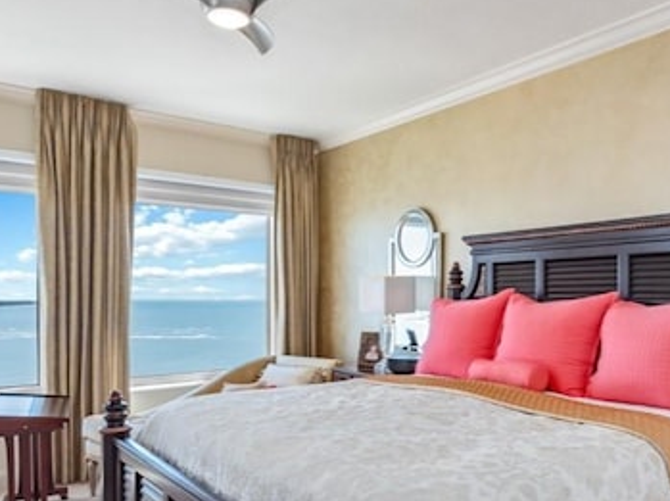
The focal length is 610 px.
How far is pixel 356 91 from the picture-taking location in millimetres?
4429

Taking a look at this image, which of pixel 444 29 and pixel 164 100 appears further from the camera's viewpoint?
pixel 164 100

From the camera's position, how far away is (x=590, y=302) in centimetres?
295

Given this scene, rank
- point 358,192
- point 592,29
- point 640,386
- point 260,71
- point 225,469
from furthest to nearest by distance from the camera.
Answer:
1. point 358,192
2. point 260,71
3. point 592,29
4. point 640,386
5. point 225,469

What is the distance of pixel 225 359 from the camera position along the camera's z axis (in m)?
5.62

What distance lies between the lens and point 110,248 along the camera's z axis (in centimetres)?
474

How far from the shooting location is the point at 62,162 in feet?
15.1

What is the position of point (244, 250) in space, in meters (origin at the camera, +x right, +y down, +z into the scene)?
(-0.81, 0.02, 5.79)

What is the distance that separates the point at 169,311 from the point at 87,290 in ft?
2.96

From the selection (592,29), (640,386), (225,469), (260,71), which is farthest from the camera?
(260,71)

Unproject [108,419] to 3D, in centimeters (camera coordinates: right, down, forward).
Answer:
(-102, 78, 286)

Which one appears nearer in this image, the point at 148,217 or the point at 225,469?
the point at 225,469

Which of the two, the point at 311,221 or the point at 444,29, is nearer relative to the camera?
the point at 444,29

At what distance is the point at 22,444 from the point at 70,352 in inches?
40.9

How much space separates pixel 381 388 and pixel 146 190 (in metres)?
3.02

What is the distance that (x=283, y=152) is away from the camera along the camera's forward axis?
18.5 ft

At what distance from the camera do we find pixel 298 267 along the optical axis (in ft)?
18.4

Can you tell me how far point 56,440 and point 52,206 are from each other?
5.41ft

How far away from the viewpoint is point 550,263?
3.49 meters

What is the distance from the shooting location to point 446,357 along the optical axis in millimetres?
3376

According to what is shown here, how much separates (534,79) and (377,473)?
2.97m

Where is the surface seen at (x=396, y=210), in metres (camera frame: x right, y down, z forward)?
(0.51, -0.31, 4.88)

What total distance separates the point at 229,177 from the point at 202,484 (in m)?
3.61
